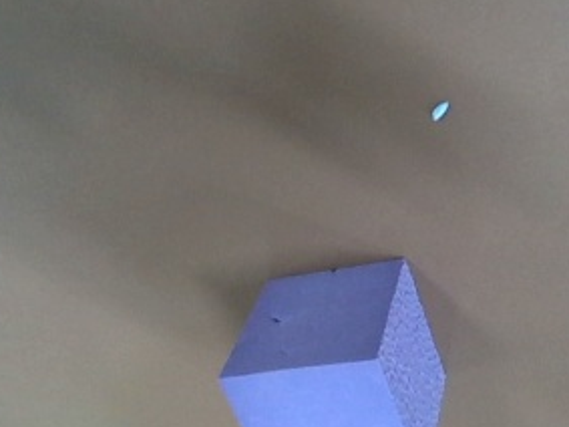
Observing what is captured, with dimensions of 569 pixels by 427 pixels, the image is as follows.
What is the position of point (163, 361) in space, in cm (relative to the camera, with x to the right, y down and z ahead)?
(-5.3, 6.6, 35.4)

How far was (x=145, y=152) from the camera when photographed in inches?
11.80

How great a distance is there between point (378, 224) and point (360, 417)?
0.071 m

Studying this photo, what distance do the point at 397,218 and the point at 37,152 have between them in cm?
14.5

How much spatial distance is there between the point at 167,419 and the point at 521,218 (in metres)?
0.196

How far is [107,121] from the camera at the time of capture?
297 millimetres

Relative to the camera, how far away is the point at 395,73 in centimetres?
25.7

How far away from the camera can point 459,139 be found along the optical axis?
0.862 ft

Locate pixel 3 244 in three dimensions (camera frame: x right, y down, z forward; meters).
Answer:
(-0.121, 0.013, 0.343)

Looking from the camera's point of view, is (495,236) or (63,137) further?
(63,137)

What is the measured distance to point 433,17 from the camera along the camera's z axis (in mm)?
244

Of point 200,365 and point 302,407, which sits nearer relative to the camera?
point 302,407

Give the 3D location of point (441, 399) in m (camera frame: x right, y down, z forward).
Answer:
(0.065, 0.077, 0.323)

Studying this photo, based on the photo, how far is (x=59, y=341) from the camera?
0.365m

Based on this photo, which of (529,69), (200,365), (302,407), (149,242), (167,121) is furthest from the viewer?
(200,365)

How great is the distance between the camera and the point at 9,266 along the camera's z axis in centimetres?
35.0

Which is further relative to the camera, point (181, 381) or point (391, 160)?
point (181, 381)

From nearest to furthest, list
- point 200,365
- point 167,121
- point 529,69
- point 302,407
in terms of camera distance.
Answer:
point 529,69, point 302,407, point 167,121, point 200,365

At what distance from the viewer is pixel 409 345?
278mm

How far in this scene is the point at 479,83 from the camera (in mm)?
250

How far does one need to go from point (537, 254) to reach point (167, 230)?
0.144 meters

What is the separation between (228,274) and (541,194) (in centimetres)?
12.8

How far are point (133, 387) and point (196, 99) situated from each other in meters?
0.154
